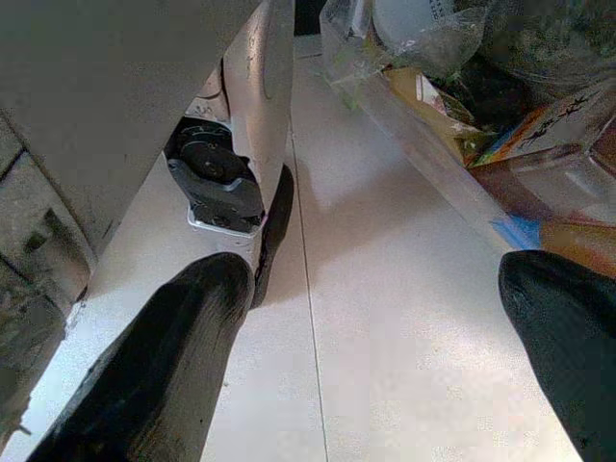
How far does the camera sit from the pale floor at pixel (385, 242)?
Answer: 21.3 inches
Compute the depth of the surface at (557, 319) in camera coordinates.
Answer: 3.0 inches
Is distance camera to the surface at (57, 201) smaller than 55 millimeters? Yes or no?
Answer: no
